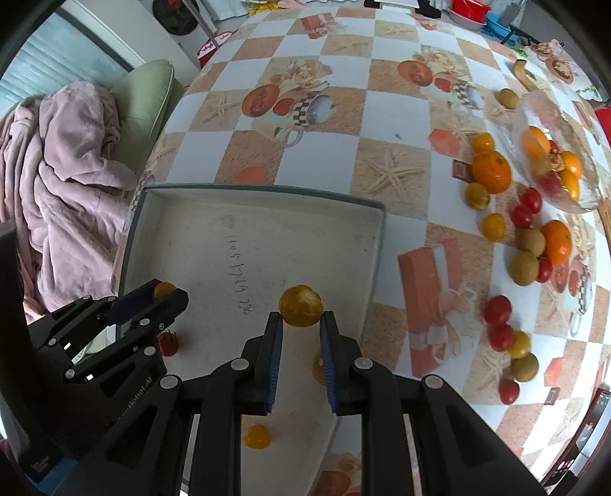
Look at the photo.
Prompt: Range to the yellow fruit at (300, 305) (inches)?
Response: The camera is 4.4 in from the yellow fruit at (300, 305).

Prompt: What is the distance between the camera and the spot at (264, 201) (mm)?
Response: I'd estimate 169 mm.

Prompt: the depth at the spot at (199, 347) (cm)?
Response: About 18.0 cm from the camera.

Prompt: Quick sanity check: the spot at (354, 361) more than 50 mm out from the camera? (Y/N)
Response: Y.

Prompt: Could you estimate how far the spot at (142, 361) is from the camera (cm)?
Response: 9.1 cm, roughly.

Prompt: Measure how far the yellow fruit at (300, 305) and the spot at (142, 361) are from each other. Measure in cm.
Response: I'd say 8.7 cm.

